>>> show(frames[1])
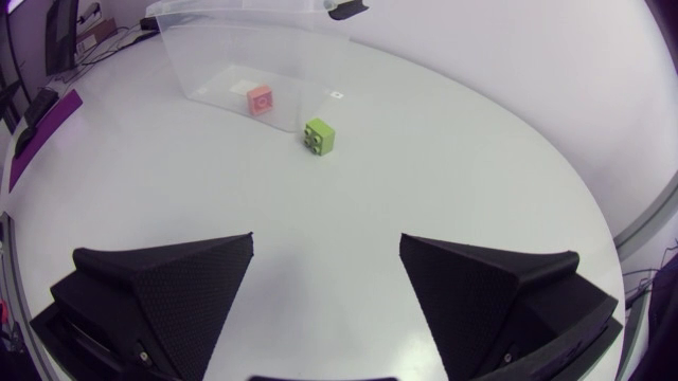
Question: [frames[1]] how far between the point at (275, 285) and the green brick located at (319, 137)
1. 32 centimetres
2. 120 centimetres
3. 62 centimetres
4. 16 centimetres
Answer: 4

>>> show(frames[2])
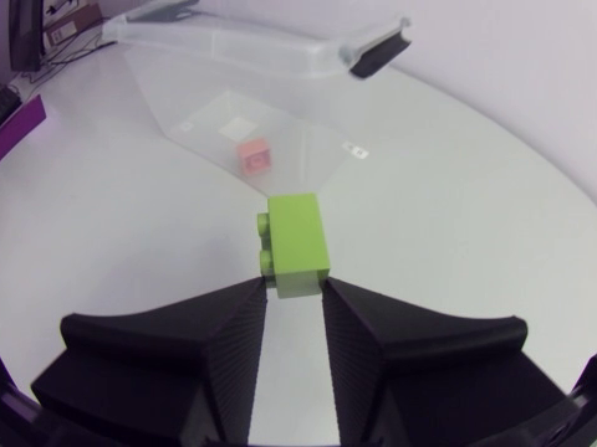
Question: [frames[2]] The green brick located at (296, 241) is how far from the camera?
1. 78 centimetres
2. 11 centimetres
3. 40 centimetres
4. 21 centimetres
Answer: 2

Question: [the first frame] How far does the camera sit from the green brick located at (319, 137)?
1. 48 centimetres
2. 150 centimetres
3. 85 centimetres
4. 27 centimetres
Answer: 4

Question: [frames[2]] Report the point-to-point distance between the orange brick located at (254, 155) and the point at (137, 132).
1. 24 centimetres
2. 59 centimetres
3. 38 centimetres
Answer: 1

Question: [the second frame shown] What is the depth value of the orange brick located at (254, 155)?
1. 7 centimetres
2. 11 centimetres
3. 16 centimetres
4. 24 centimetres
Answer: 4

